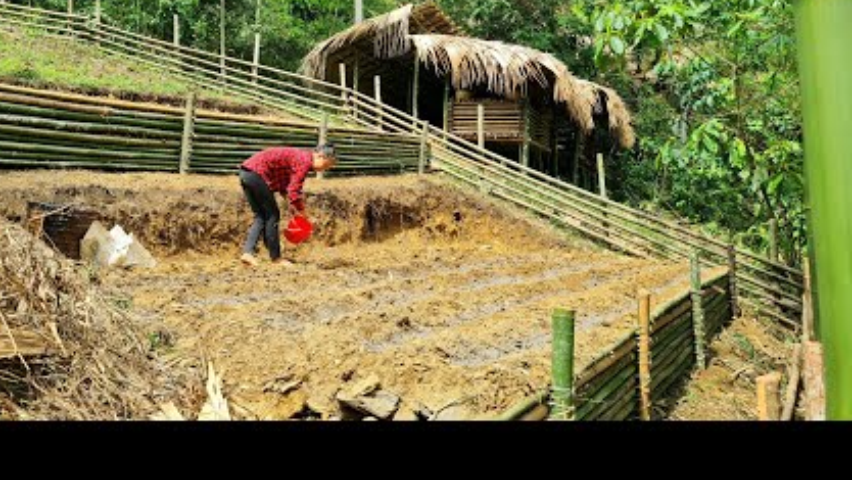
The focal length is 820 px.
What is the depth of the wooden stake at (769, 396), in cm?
397.3
